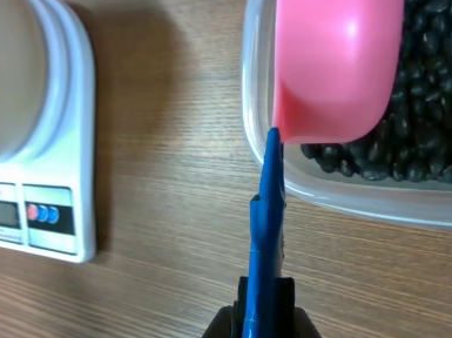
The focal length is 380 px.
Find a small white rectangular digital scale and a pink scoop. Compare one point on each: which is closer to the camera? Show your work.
Small white rectangular digital scale: at (31, 190), depth ≈ 31.7 cm
Pink scoop: at (339, 11), depth ≈ 11.8 cm
Comparison: 11.8 < 31.7
Closer: pink scoop
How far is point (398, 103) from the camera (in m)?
0.17
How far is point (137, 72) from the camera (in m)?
0.29
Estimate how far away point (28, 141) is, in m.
0.29
